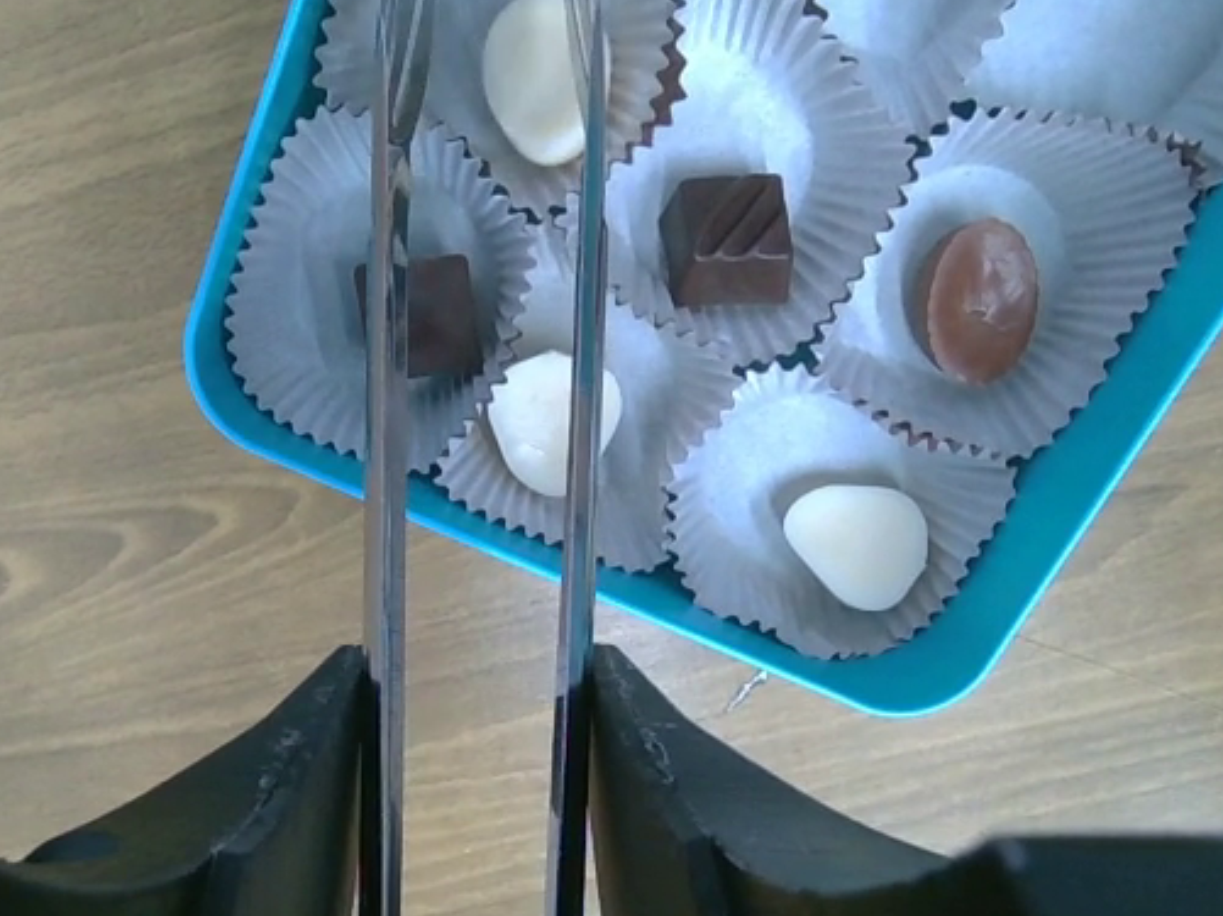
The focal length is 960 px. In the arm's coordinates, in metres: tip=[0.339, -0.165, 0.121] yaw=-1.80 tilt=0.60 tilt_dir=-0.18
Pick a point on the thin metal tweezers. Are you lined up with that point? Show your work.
Thin metal tweezers: at (406, 23)
Where the gripper would land, going straight down: (488, 555)
Gap right in the image ≈ -0.018 m
Gap up in the image ≈ 0.112 m
Image right, in the arm's axes = (cos(yaw), sin(yaw)) = (cos(-1.80), sin(-1.80)) = (-0.227, -0.974)
Image up, in the arm's axes = (-sin(yaw), cos(yaw)) = (0.974, -0.227)
Move = gap right * image right + gap up * image up = -0.018 * (-0.227, -0.974) + 0.112 * (0.974, -0.227) = (0.113, -0.008) m
Target = tip + move = (0.339, -0.165) + (0.113, -0.008) = (0.452, -0.173) m
Distance to move = sqrt(0.113^2 + (-0.008)^2) = 0.113 m
Lined up (within 0.02 m)? 0.113 >= 0.02, so no
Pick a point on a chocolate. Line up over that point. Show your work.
Chocolate: at (726, 223)
Where the gripper would land, going straight down: (488, 555)
Gap right in the image ≈ 0.053 m
Gap up in the image ≈ 0.070 m
Image right, in the arm's axes = (cos(yaw), sin(yaw)) = (cos(-1.80), sin(-1.80)) = (-0.227, -0.974)
Image up, in the arm's axes = (-sin(yaw), cos(yaw)) = (0.974, -0.227)
Move = gap right * image right + gap up * image up = 0.053 * (-0.227, -0.974) + 0.070 * (0.974, -0.227) = (0.056, -0.068) m
Target = tip + move = (0.339, -0.165) + (0.056, -0.068) = (0.395, -0.233) m
Distance to move = sqrt(0.056^2 + (-0.068)^2) = 0.088 m
Lined up to begin with (within 0.02 m)? 0.088 >= 0.02, so no
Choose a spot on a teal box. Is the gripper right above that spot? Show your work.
Teal box: at (1067, 484)
Where the gripper would land, going straight down: (488, 555)
Gap right in the image ≈ 0.126 m
Gap up in the image ≈ 0.014 m
Image right, in the arm's axes = (cos(yaw), sin(yaw)) = (cos(-1.80), sin(-1.80)) = (-0.227, -0.974)
Image up, in the arm's axes = (-sin(yaw), cos(yaw)) = (0.974, -0.227)
Move = gap right * image right + gap up * image up = 0.126 * (-0.227, -0.974) + 0.014 * (0.974, -0.227) = (-0.015, -0.126) m
Target = tip + move = (0.339, -0.165) + (-0.015, -0.126) = (0.324, -0.291) m
Distance to move = sqrt((-0.015)^2 + (-0.126)^2) = 0.127 m
Lined up (within 0.02 m)? 0.127 >= 0.02, so no
